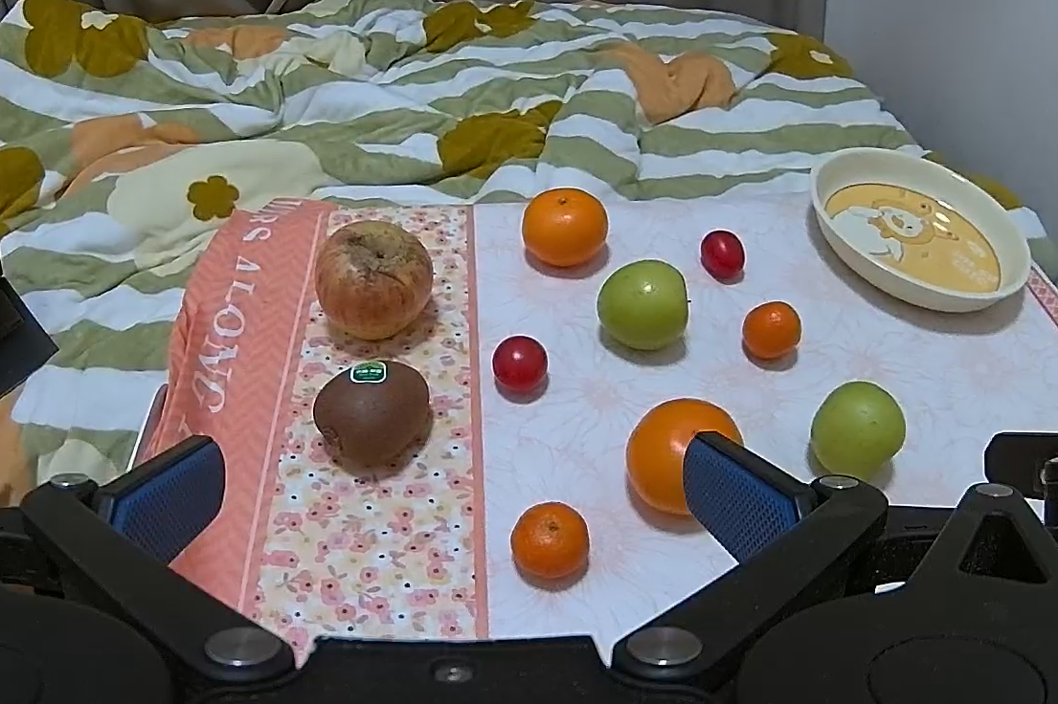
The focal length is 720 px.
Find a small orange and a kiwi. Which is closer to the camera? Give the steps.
Small orange: at (549, 539), depth ≈ 30.1 cm
Kiwi: at (371, 414), depth ≈ 35.1 cm
Comparison: 30.1 < 35.1
Answer: small orange
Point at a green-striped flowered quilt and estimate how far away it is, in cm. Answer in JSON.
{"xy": [362, 112], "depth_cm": 102.6}
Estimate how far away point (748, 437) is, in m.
0.367
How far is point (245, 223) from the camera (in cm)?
53.5
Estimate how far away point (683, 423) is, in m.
0.321
